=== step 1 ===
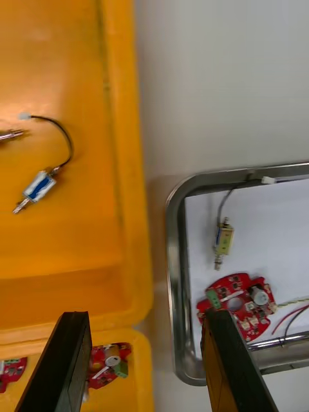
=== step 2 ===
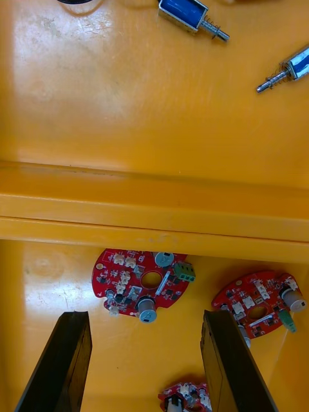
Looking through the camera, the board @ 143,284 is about twenty-four centimetres away.
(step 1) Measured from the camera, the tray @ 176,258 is twenty-four centimetres away.
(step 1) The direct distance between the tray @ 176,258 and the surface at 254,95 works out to seventeen centimetres.
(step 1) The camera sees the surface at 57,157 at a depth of twenty-three centimetres.
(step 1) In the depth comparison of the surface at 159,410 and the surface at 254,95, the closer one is the surface at 254,95.
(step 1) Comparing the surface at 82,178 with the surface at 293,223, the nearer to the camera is the surface at 82,178.
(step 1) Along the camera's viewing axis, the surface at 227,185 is twenty-six centimetres out.
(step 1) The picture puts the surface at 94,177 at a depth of twenty-four centimetres.
